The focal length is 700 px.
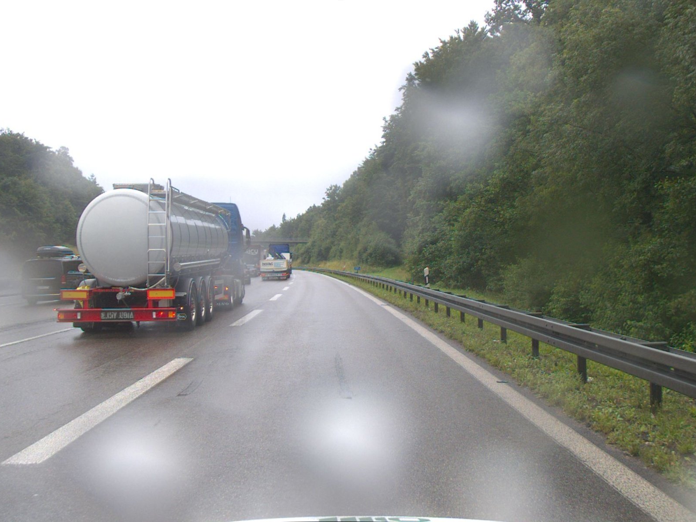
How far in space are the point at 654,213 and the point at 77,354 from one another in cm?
1402

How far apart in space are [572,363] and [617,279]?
1119cm

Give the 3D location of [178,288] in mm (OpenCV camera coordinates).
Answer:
(-3488, 538, 14422)

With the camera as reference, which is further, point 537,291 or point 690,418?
point 537,291

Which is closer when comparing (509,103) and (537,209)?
(537,209)

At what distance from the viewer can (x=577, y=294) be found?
906 inches

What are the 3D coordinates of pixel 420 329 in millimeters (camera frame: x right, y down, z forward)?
(1655, 1492, 16112)

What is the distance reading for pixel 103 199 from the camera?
14.5 m

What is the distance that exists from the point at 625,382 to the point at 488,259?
30854mm

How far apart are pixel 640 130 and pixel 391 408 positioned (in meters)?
12.8

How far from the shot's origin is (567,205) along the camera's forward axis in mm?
26683

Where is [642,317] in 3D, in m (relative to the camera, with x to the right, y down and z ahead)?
(7.64, 1.39, 18.35)

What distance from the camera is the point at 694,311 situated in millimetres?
16991

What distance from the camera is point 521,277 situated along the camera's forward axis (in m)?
30.0

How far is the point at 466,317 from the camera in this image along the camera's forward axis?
16.8m

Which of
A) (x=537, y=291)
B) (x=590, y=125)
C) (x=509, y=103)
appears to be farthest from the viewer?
(x=509, y=103)

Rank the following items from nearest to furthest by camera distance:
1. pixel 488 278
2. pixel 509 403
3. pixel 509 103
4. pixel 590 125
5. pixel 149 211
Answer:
pixel 509 403, pixel 149 211, pixel 590 125, pixel 509 103, pixel 488 278

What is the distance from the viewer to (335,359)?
11087mm

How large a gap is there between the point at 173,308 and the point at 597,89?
11704 mm

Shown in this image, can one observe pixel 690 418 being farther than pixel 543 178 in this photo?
No

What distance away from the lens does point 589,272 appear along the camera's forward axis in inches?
873

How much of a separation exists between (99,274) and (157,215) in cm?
169

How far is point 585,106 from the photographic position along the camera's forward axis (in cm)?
1873
